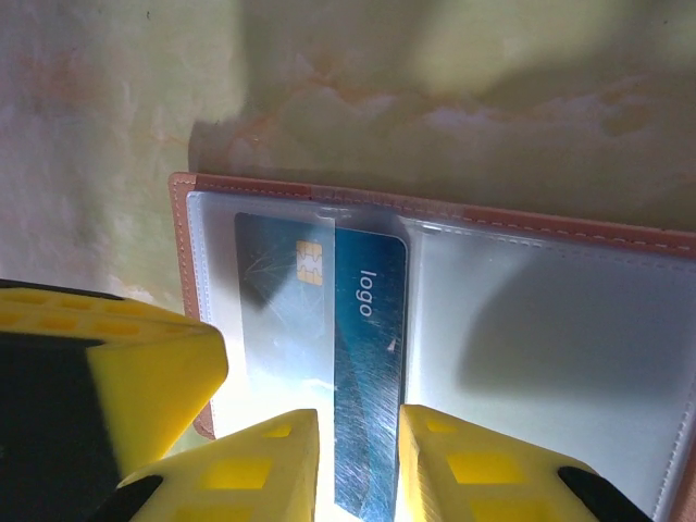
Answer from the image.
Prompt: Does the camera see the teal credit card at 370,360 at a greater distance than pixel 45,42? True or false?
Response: false

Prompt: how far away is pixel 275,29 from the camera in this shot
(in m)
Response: approximately 0.110m

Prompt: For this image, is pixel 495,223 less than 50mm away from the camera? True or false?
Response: false

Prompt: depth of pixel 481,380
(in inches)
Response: approximately 3.9in

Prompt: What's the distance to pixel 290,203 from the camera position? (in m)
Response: approximately 0.116m

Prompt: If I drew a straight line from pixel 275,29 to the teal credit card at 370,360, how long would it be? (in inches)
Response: approximately 3.5in

